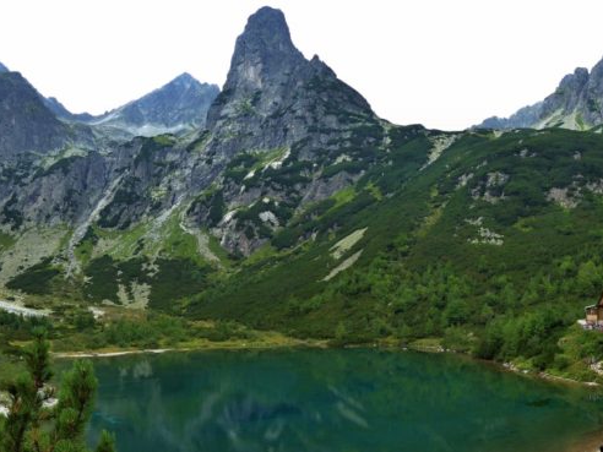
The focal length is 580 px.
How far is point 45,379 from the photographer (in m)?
12.7

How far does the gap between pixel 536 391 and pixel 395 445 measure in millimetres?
29668

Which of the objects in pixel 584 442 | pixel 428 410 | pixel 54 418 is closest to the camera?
pixel 54 418

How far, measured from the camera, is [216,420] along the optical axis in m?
75.8

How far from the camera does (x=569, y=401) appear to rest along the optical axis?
68371 millimetres

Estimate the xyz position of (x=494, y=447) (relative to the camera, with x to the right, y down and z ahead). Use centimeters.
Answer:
(1724, 1980, 5137)

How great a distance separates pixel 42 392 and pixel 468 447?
4838 centimetres

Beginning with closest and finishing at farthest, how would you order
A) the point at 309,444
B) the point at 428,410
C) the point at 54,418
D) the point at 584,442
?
1. the point at 54,418
2. the point at 584,442
3. the point at 309,444
4. the point at 428,410

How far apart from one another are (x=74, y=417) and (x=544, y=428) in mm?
55514

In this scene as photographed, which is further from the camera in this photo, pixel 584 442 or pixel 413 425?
pixel 413 425

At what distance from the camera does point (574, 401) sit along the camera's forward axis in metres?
68.2

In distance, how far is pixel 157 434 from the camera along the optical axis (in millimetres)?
68955

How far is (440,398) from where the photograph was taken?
261ft

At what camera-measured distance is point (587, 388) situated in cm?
7553

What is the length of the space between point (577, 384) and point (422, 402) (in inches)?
867

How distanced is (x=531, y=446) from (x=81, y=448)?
48259mm

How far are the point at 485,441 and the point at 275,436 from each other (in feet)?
74.6

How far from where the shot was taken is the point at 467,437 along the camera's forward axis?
5690 cm

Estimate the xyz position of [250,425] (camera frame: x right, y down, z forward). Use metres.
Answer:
(-6.26, 24.56, 70.91)

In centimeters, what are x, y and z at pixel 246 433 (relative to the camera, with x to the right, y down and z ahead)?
(-637, 2417, 6728)

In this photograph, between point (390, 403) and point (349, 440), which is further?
point (390, 403)

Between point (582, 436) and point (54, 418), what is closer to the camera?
point (54, 418)

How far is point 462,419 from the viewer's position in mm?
65678
